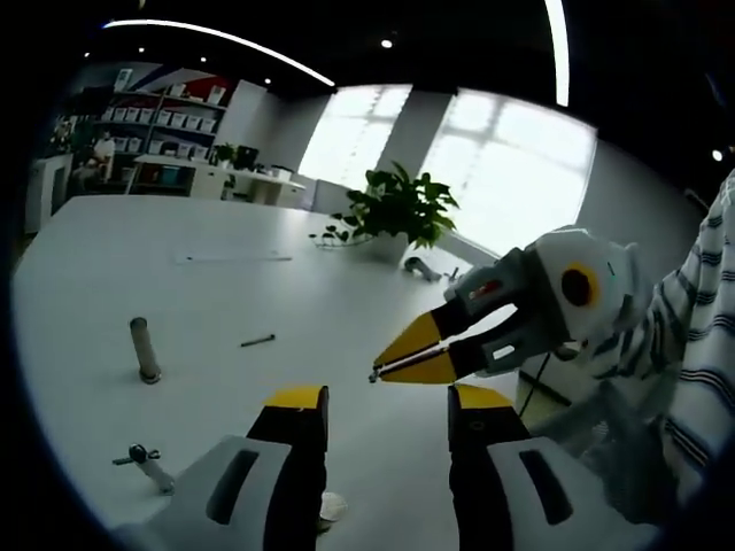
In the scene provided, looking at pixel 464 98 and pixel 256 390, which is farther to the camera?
pixel 464 98

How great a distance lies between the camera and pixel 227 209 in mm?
737

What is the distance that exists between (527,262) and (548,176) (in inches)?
98.01

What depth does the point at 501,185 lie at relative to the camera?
212.4 centimetres

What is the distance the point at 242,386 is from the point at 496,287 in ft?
0.814

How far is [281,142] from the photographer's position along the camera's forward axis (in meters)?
4.067

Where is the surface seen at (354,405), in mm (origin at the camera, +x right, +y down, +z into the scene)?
(-33, 138, 244)

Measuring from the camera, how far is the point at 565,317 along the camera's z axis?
12.6cm

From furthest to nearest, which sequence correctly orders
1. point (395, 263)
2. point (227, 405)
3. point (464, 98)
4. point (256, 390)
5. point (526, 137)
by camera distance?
point (464, 98), point (526, 137), point (395, 263), point (256, 390), point (227, 405)

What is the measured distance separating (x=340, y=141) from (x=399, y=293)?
3539mm

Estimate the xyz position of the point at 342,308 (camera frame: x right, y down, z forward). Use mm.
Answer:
(-75, 49, 442)

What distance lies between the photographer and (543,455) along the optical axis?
4.6 centimetres

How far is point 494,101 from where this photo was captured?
6.539 feet

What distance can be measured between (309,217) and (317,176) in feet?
9.578

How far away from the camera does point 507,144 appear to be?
79.44 inches

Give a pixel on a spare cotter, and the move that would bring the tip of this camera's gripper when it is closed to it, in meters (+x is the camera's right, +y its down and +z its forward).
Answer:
[258,340], offset (-0.161, 0.016, 0.156)

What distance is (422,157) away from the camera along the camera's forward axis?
250.0 centimetres

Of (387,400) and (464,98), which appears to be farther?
(464,98)

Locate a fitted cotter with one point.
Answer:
(128, 458)
